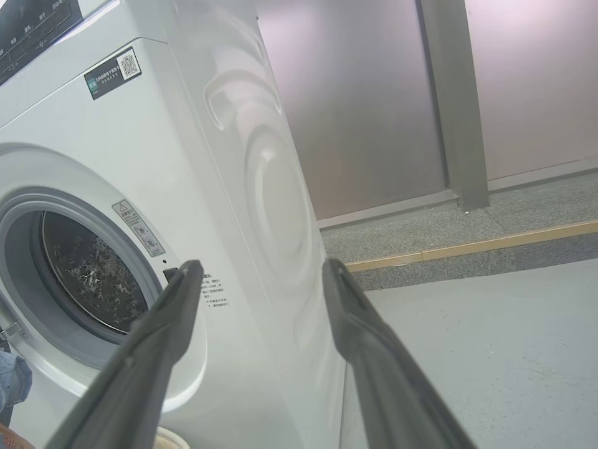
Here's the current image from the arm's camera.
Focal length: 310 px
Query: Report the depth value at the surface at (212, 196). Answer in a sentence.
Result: The depth of the surface at (212, 196) is 13.1 in.
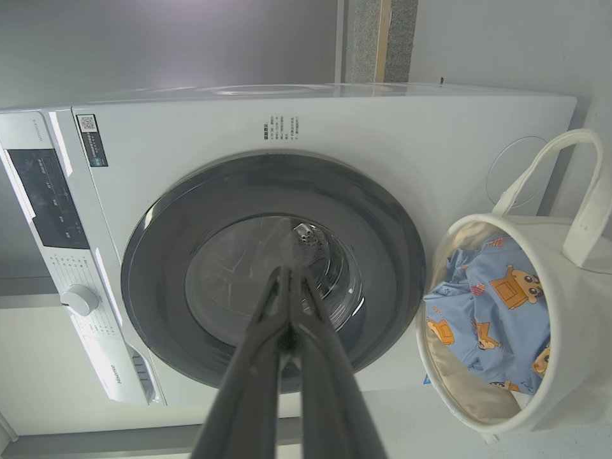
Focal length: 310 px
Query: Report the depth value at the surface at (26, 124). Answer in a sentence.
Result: The depth of the surface at (26, 124) is 14.4 in.
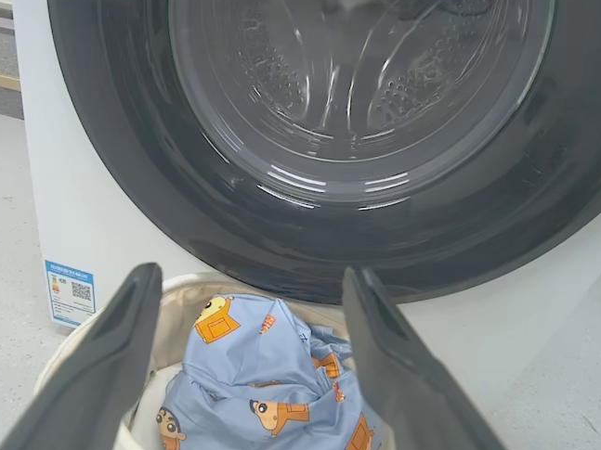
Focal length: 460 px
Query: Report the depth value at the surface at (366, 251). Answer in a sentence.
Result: The depth of the surface at (366, 251) is 17.2 in.
